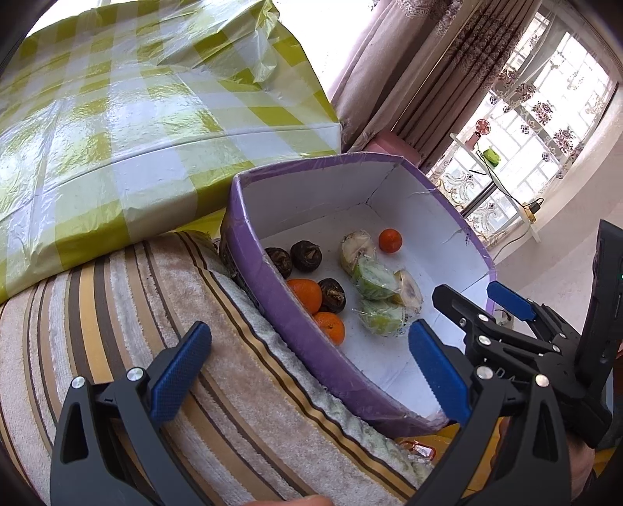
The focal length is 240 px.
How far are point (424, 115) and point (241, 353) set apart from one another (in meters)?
1.600

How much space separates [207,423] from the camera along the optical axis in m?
0.077

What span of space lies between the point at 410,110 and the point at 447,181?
0.651 meters

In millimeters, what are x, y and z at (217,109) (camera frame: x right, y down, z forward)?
(-108, -171, 227)

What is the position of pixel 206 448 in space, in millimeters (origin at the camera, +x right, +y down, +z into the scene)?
(-43, 80, 68)

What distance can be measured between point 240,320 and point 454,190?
6.292 ft

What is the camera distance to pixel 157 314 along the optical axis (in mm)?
105

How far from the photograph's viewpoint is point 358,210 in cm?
40.6

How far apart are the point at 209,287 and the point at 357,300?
20.2 centimetres

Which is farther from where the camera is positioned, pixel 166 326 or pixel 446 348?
pixel 166 326

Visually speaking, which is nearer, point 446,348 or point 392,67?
point 446,348

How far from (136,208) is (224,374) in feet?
0.391

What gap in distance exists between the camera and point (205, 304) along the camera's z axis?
0.418 ft

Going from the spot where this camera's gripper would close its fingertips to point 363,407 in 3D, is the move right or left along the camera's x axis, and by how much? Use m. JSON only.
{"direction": "right", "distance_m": 0.033}

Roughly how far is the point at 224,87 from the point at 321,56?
79.3 cm

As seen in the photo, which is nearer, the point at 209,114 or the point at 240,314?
the point at 240,314

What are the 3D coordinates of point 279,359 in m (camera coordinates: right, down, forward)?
(-0.017, 0.058, 0.125)

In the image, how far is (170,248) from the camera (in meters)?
0.156

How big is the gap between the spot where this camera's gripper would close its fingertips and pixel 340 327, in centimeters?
11.3

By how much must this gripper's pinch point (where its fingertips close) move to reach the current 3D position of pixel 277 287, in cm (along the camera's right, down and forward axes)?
(-1.9, -1.7, 0.5)

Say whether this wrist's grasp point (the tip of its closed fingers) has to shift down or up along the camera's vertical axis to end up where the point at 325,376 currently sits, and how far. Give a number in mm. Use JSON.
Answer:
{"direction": "down", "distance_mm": 38}

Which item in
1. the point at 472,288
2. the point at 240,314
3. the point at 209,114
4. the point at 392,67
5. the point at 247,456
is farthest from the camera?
the point at 392,67

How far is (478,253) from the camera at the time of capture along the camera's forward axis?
12.37 inches

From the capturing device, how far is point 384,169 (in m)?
0.353

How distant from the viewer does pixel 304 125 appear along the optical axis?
0.902ft

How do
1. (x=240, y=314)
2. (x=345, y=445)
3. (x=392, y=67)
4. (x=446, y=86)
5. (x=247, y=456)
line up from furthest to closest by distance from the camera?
(x=446, y=86) > (x=392, y=67) > (x=240, y=314) > (x=345, y=445) > (x=247, y=456)

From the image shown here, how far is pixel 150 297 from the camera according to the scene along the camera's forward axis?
0.111m
